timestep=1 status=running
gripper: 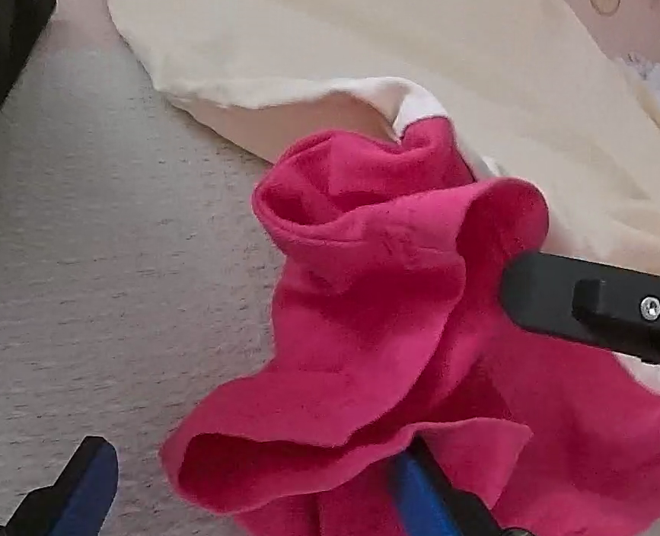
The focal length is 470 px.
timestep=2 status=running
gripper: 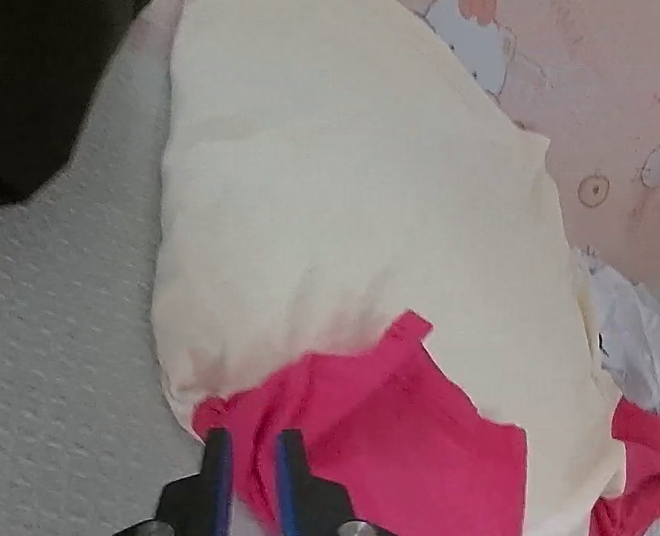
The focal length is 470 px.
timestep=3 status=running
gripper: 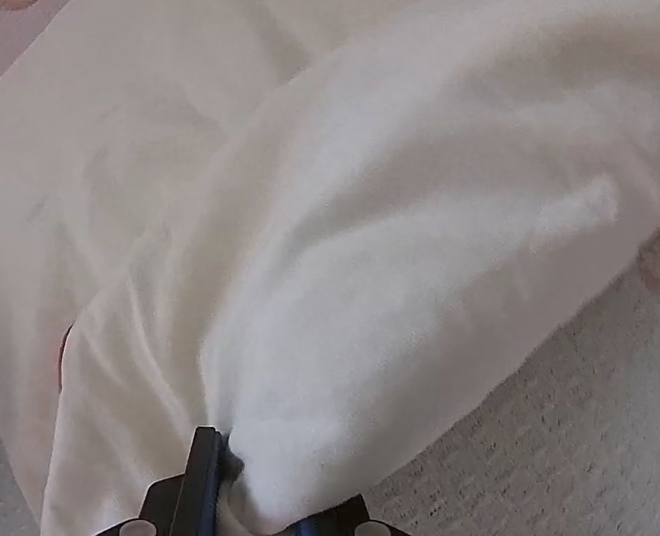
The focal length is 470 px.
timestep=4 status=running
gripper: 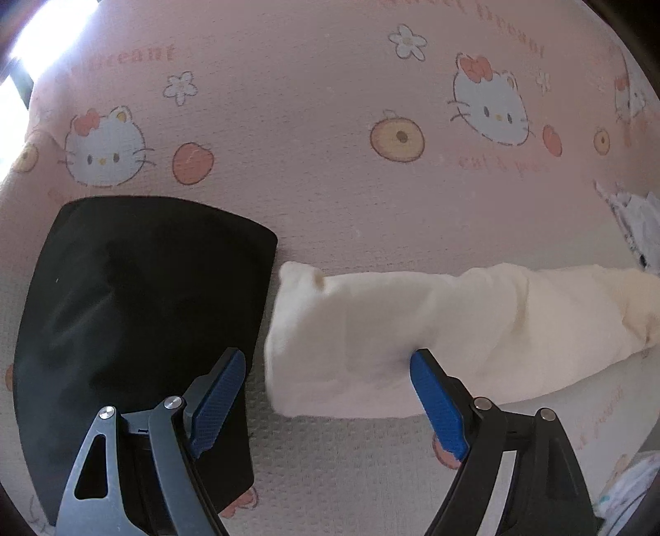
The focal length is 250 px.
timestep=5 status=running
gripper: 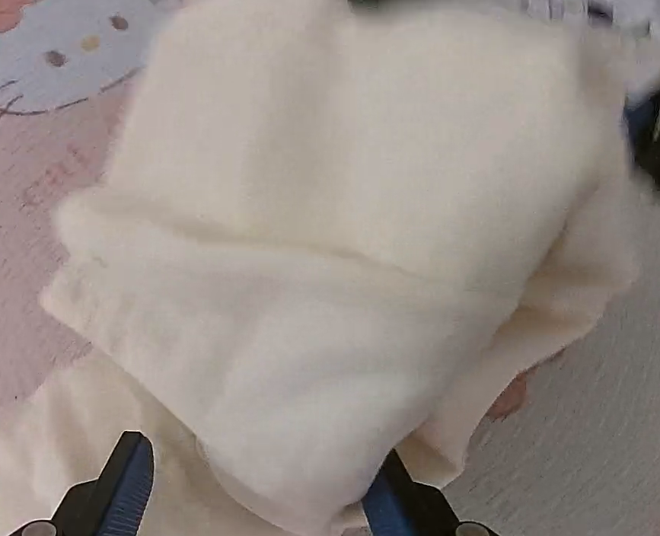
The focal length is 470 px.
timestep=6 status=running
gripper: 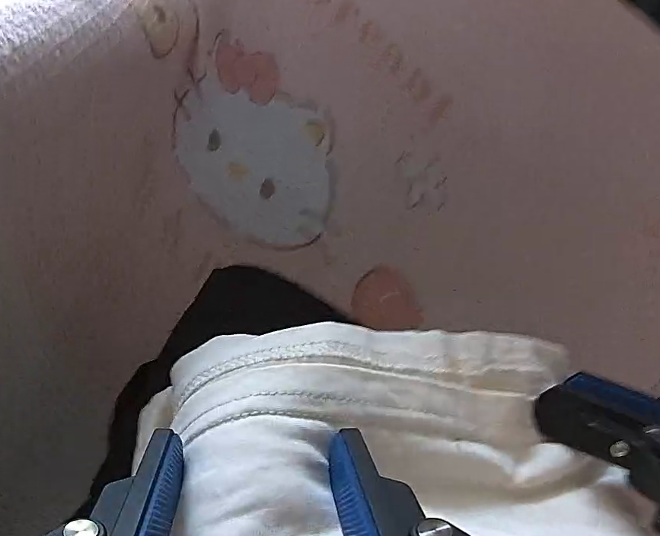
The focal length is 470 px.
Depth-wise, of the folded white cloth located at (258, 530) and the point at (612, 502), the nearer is the folded white cloth located at (258, 530).
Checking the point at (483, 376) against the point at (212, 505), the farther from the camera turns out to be the point at (483, 376).
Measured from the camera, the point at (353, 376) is 139 mm away.
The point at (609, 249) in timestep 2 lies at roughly 736 mm from the camera.
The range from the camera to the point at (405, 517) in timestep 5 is 80 mm.
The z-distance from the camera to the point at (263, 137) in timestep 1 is 190 mm.
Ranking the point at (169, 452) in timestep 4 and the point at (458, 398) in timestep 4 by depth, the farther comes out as the point at (458, 398) in timestep 4.
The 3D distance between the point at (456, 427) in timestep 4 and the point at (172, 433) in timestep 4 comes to 91 mm.
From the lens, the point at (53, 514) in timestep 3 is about 121 mm away.
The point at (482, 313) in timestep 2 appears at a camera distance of 355 mm.
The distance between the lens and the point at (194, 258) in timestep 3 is 135 mm.
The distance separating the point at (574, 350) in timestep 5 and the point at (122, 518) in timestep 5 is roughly 196 mm.
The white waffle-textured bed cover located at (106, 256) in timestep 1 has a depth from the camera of 156 mm.
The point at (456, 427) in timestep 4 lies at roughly 66 mm from the camera.
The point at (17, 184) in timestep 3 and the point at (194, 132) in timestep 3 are 99 mm apart.
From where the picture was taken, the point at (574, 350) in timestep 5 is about 195 mm away.
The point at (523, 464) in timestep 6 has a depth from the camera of 135 mm.
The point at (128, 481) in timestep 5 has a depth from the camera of 86 mm.
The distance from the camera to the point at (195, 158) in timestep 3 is 158 mm.
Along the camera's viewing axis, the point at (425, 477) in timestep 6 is 125 mm out.
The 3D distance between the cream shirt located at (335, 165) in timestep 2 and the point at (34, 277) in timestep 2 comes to 201 mm.
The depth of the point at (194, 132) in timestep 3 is 163 mm.
